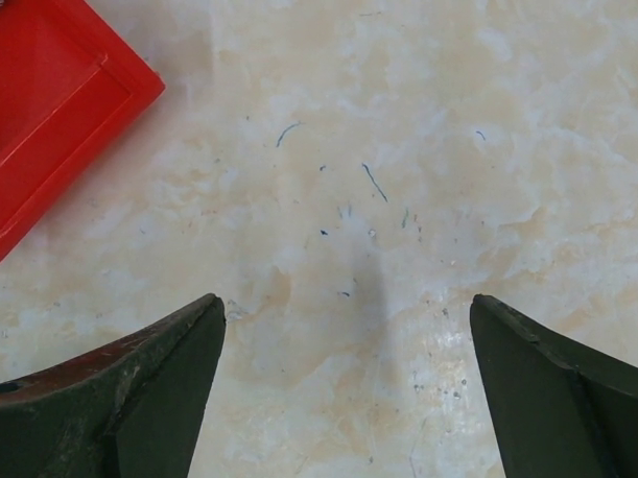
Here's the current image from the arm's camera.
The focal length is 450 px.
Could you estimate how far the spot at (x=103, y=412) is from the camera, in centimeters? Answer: Approx. 8.2 centimeters
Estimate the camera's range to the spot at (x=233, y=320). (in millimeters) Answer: Approx. 237 millimeters
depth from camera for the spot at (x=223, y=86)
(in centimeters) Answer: Approx. 25.5 centimeters
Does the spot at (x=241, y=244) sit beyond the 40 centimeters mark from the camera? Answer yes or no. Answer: No
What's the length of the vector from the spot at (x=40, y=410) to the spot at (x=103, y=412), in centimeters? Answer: Approx. 1.7 centimeters
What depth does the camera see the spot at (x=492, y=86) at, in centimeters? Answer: Approx. 25.0 centimeters
